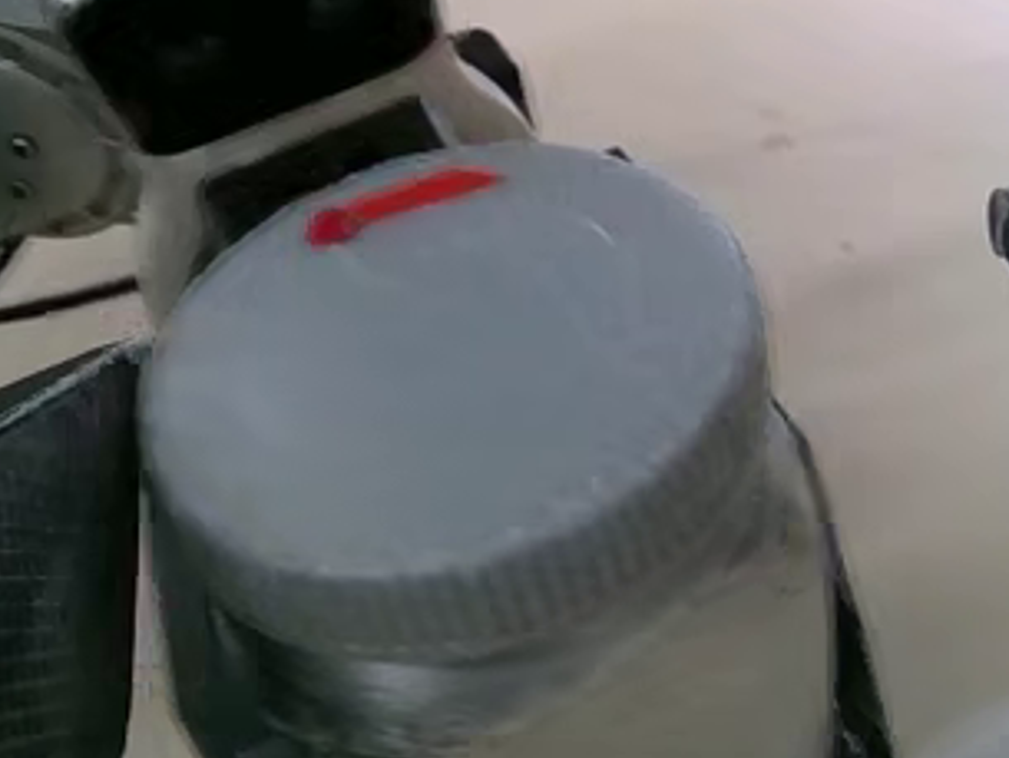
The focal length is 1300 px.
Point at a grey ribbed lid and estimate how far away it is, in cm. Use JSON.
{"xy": [458, 431], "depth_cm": 8.7}
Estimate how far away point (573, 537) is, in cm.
8.0
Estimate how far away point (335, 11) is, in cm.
14.6
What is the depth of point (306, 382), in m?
0.095
